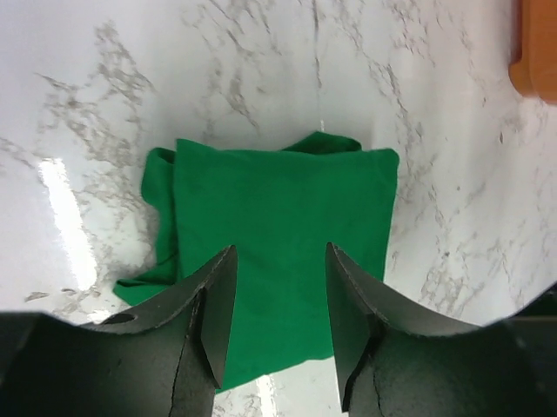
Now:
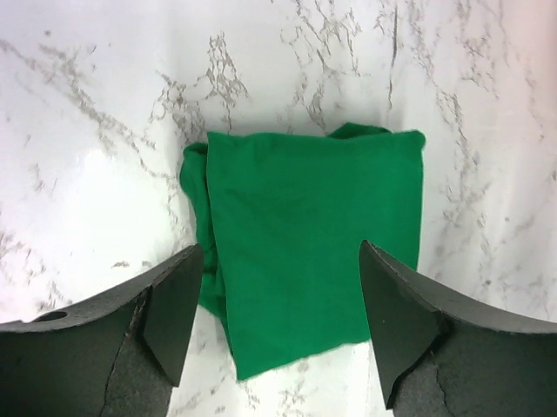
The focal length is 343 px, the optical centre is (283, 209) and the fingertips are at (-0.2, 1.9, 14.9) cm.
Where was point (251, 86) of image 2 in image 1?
[157, 79]
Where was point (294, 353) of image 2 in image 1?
[257, 370]
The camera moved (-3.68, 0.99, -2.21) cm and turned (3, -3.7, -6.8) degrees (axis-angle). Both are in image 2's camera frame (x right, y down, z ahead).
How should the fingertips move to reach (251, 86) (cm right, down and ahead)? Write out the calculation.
Same point in image 1: (157, 79)
Lens distortion: small
Without the rotation = (157, 79) rotated by (-3, 3.7, 6.8) degrees = (198, 89)
Disparity in x = 198 - 251 = -53 px
Pixels from centre = 198 - 283 = -85 px
Depth = (focal length × move right - pixels from centre × move ahead) / disparity = (343 × (-3.68) - (-85) × (-2.21)) / (-53) = (-1262.24 - 187.85) / (-53) = -1450.09 / (-53) = 27.4 cm
Right of the camera ≈ -2.5 cm
Down from the camera ≈ -10.0 cm
Offset = (right, down, depth) - fingertips = (-2.5, -10.0, 27.4) - (-0.2, 1.9, 14.9) = (-2.3, -11.9, 12.5) cm
Is that point where the fingertips would close? no
